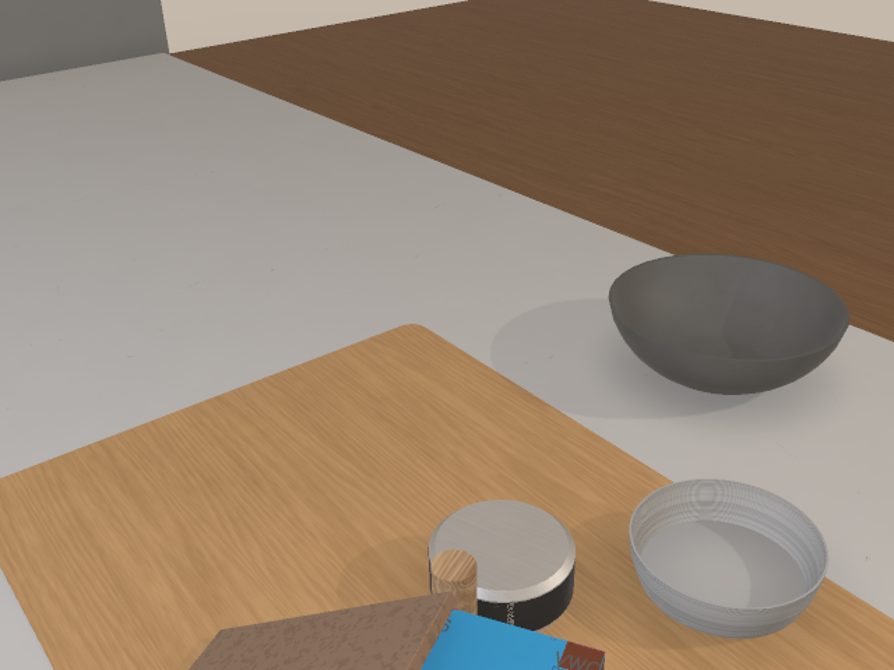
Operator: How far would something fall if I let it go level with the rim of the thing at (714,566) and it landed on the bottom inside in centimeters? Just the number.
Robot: 2.8
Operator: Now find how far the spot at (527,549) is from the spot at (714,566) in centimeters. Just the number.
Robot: 12.1
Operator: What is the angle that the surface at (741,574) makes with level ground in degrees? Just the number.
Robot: 0
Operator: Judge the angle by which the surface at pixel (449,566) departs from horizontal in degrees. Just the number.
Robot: 0
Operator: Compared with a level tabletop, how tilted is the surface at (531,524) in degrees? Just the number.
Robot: 0
